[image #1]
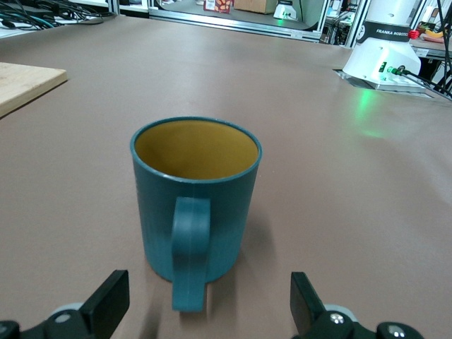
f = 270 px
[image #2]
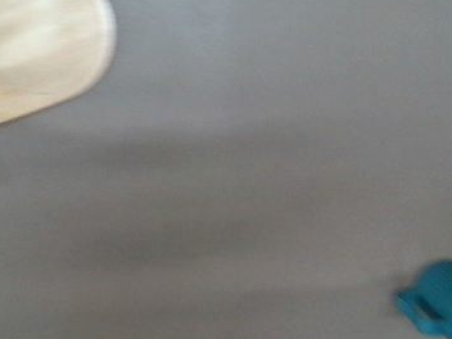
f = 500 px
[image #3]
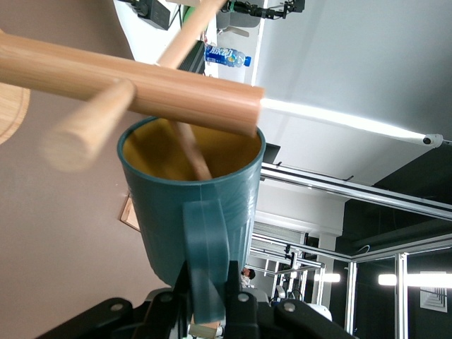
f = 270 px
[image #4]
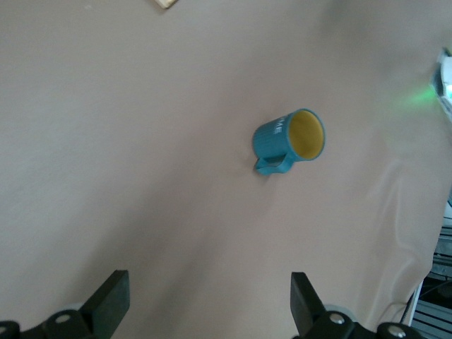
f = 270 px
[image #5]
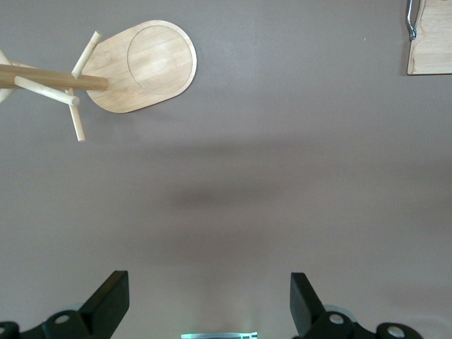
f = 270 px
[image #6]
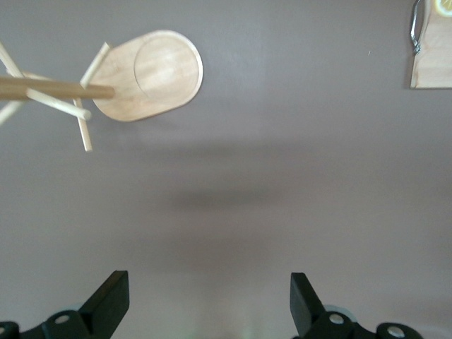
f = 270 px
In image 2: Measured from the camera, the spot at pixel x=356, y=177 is 22.0 inches away.
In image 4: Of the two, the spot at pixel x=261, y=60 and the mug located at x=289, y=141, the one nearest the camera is the mug located at x=289, y=141.
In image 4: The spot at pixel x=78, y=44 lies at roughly 14.1 inches from the camera.
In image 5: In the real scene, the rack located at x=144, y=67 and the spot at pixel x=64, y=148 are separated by 9.3 inches, point to point.
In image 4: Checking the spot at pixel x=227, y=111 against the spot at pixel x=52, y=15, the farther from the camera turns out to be the spot at pixel x=227, y=111.
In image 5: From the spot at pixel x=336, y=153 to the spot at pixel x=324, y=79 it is 6.0 inches.
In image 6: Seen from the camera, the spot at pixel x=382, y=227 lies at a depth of 24.1 inches.
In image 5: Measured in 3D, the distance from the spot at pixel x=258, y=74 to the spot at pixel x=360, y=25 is 8.1 inches.
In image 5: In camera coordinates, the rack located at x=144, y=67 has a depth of 19.8 inches.
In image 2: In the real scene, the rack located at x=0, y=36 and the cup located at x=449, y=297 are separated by 20.6 inches, point to point.
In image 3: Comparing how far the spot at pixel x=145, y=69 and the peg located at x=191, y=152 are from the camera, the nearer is the spot at pixel x=145, y=69.
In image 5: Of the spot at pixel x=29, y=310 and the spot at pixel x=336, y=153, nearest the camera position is the spot at pixel x=336, y=153.
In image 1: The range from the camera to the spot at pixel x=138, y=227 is 9.1 inches.
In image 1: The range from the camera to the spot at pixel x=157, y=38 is 37.0 inches.
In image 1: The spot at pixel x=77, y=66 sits 22.9 inches from the camera.
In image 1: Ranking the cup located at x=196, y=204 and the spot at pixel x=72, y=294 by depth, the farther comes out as the spot at pixel x=72, y=294.
